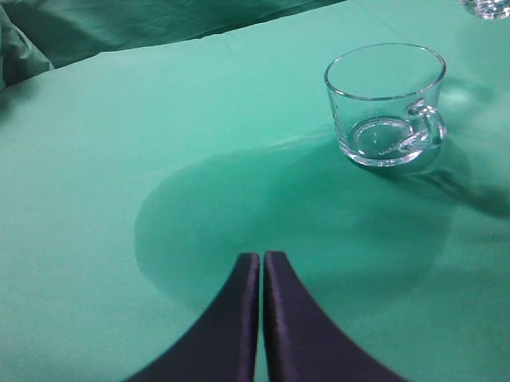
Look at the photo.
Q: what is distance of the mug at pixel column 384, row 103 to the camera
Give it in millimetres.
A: The mug at pixel column 384, row 103 sits about 289 millimetres away.
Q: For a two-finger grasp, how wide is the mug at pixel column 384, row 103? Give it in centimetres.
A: It measures about 8.1 centimetres.
